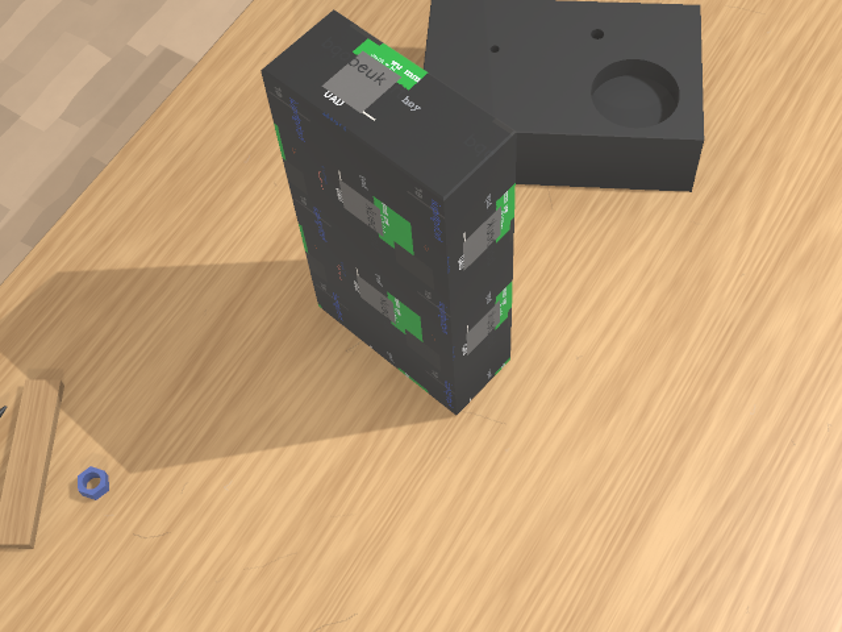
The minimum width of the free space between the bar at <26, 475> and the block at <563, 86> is 8.3in.
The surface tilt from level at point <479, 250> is 90 deg.
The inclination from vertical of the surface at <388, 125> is 90 deg.
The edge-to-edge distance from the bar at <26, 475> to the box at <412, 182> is 5.1in.
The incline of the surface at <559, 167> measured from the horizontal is 90 deg.
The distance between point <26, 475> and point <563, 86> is 12.7in.
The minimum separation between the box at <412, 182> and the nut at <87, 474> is 5.1in.
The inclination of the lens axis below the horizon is 60 deg.
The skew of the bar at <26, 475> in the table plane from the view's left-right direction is 88 deg.
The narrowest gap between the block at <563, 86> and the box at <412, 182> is 2.1in.
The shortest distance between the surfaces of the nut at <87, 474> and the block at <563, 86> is 8.7in.
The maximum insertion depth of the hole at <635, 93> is 0.5in.
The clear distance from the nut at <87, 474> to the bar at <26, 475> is 0.7in.
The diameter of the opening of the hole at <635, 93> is 1.7in.
